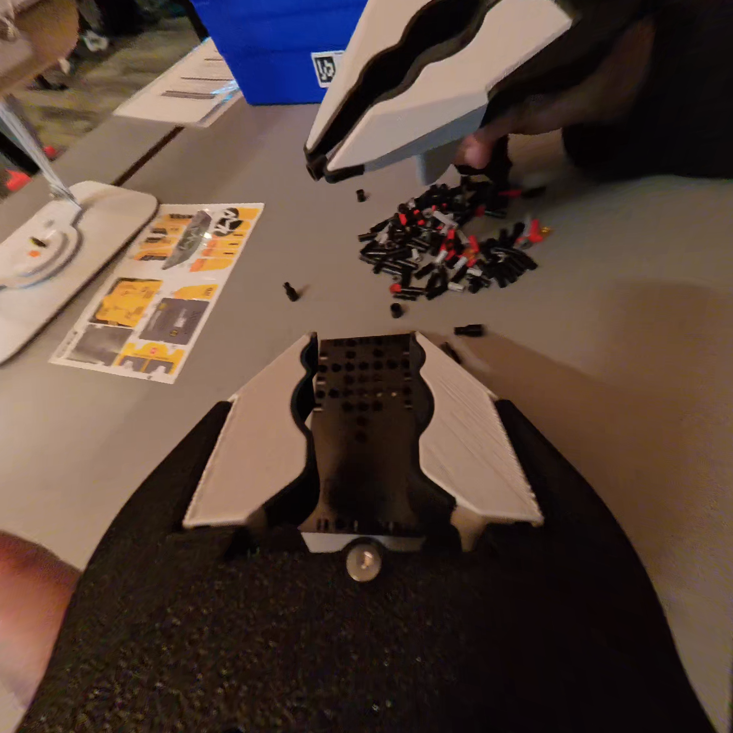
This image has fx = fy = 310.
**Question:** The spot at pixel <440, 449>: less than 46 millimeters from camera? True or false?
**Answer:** false

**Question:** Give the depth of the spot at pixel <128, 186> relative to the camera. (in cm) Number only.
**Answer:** 36.4

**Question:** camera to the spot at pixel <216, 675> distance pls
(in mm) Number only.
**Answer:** 40

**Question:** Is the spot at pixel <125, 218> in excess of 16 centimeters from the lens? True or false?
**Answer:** true

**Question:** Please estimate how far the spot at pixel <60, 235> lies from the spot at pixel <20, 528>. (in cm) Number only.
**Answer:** 28.5

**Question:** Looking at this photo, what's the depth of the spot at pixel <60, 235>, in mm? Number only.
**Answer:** 318

